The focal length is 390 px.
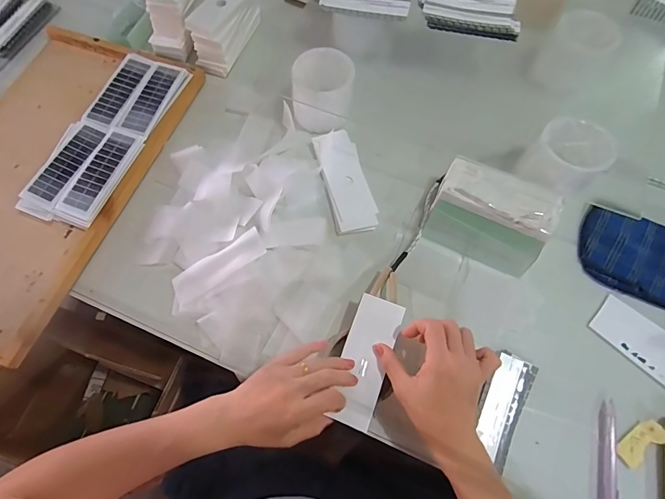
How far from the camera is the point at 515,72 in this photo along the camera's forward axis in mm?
680

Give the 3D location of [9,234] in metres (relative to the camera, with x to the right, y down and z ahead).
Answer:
(-0.453, -0.021, 0.523)

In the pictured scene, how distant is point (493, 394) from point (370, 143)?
1.257 feet

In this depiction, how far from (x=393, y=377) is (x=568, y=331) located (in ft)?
0.816

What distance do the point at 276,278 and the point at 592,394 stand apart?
40.3 centimetres

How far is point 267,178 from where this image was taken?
528 millimetres

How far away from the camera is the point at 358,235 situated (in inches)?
21.38

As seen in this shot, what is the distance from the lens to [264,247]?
493mm

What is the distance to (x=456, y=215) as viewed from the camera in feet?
1.746

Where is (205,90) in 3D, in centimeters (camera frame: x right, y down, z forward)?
(-21.5, -26.7, 64.4)

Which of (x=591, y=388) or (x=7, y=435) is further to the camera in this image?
(x=7, y=435)

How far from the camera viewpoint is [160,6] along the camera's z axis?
602 mm

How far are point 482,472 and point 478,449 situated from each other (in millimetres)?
20

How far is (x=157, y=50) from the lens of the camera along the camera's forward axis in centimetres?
65.6

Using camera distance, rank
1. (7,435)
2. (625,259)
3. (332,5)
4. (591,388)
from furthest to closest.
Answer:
(7,435)
(332,5)
(625,259)
(591,388)

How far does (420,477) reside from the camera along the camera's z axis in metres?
0.517

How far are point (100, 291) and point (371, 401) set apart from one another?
37.9 centimetres

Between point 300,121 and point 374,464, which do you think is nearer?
point 374,464

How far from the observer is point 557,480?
45.1cm

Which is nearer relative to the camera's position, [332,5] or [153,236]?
[153,236]

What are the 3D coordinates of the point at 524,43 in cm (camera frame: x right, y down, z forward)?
(31.3, -33.8, 66.0)

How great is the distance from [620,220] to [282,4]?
662 mm

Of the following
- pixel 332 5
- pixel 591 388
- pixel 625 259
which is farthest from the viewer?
pixel 332 5
